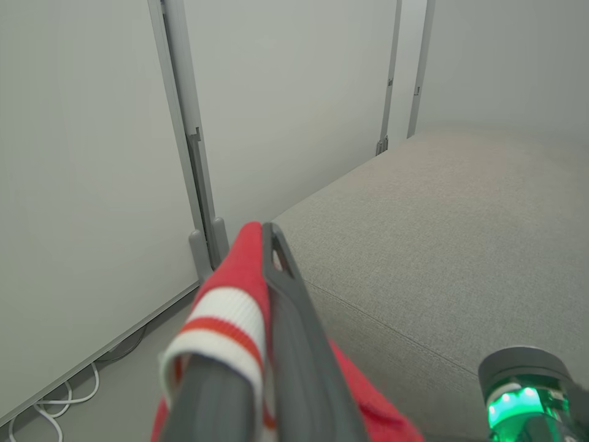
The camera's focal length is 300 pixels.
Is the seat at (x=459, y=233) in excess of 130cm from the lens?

no

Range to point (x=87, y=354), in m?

Looks like 0.642m.

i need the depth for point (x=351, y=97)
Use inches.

47.8in.

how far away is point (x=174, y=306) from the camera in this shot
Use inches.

It's roughly 34.7in from the lens.

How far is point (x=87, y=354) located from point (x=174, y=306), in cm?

Around 26.8cm, point to point.

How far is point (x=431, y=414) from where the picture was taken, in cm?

37.4cm from the camera.

